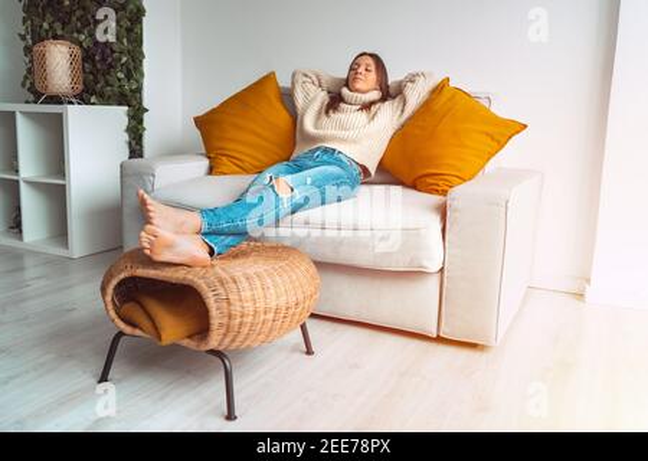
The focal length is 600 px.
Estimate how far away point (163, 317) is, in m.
1.560
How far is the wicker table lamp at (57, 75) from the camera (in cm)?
302.0
